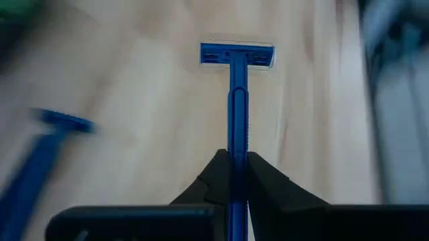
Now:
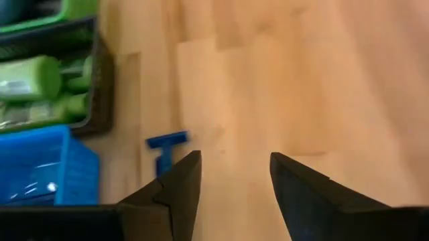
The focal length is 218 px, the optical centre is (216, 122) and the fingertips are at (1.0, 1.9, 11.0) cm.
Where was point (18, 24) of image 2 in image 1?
out of view
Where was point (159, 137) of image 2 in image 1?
[58, 114]
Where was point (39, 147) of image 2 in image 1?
out of view
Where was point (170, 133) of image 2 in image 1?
[74, 116]
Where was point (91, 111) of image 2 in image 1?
out of view
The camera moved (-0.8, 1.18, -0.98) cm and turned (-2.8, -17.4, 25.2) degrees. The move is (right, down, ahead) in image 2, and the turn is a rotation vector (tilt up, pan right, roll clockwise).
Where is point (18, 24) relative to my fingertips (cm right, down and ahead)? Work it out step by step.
In image 1: out of view, so can't triangulate
Depth by eye ≈ 20.8 cm
Right of the camera ≈ -19.1 cm
Down from the camera ≈ -9.5 cm
Offset = (right, down, depth) − fingertips = (-19.1, -9.5, 20.8) − (1.0, 1.9, 11.0) = (-20.1, -11.4, 9.8) cm
Would the fingertips close on that exact spot? no
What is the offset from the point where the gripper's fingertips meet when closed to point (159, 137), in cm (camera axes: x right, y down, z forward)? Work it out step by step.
In image 1: (58, 114)
Lens distortion: small
Without the rotation = (58, 114) rotated by (2.8, 17.4, -25.2) degrees = (149, 151)
Parallax in y = 151 − 137 = 14 px
Pixels from centre = 151 − 122 = 29 px
Depth = (focal length × move down − pixels from centre × move ahead) ÷ parallax = (218 × 1.18 − 29 × (-0.98)) ÷ 14 = (257.24 − (-28.42)) ÷ 14 = 285.66 ÷ 14 = 20.4 cm
Right of the camera = (x − centre x) × depth ÷ focal length = (159 − 216) × 20.4 ÷ 218 = -5.3 cm
Down from the camera = (y − centre y) × depth ÷ focal length = (137 − 122) × 20.4 ÷ 218 = 1.4 cm
Offset = (right, down, depth) − fingertips = (-5.3, 1.4, 20.4) − (1.0, 1.9, 11.0) = (-6.3, -0.5, 9.4) cm
Would the fingertips close on that exact spot? no
